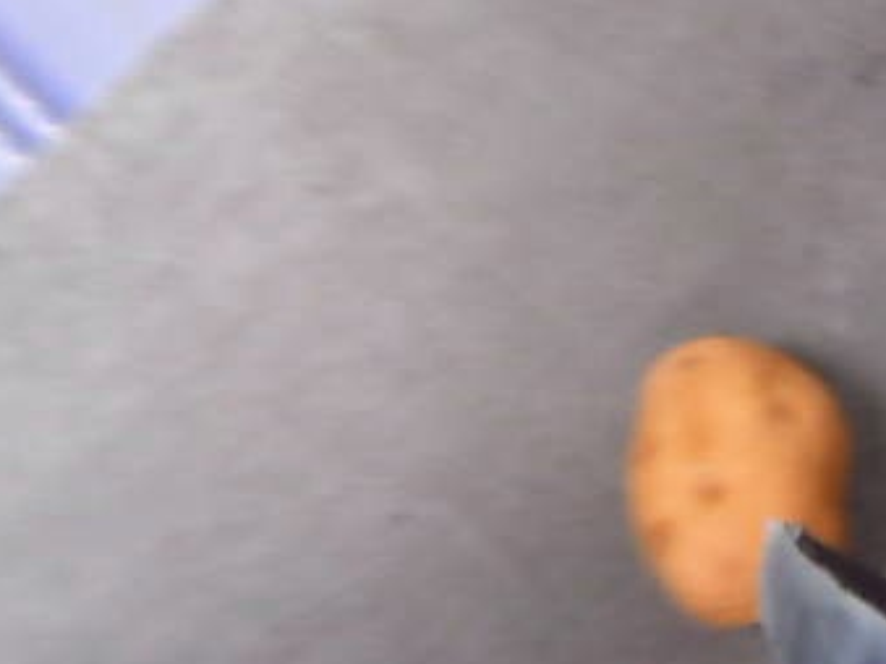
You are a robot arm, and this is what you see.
[request] Estimate how much forward motion is left before the fingertips come level with the potato near <743, 432>. Give it in cm. Roughly is fine.
[reply] 19
[request] Should you shift left or right to be lined up with the potato near <743, 432>?
[reply] right
